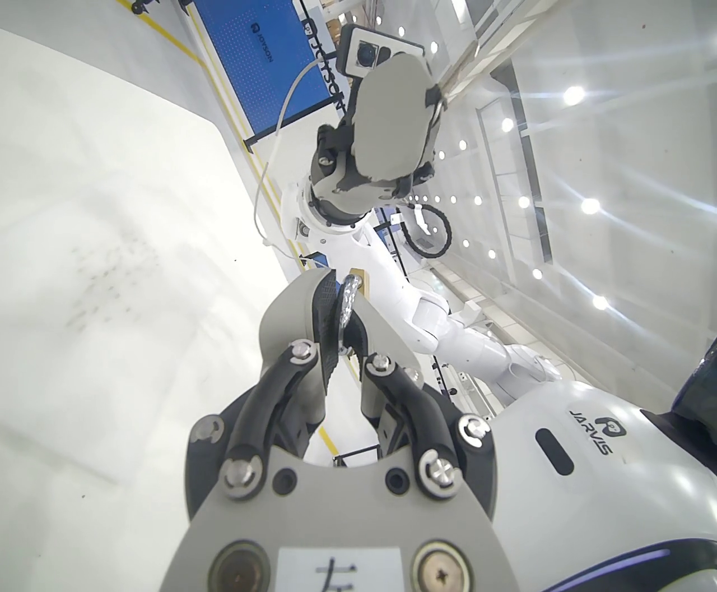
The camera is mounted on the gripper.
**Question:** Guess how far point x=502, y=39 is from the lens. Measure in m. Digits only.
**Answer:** 5.338

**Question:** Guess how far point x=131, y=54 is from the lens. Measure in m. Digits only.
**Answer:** 1.455

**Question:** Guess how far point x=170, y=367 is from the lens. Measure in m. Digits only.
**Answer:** 0.308

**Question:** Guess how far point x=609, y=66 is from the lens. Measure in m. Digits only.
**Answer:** 4.048

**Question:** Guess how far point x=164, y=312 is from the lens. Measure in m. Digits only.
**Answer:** 0.325

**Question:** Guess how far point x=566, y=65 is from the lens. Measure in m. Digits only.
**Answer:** 4.715

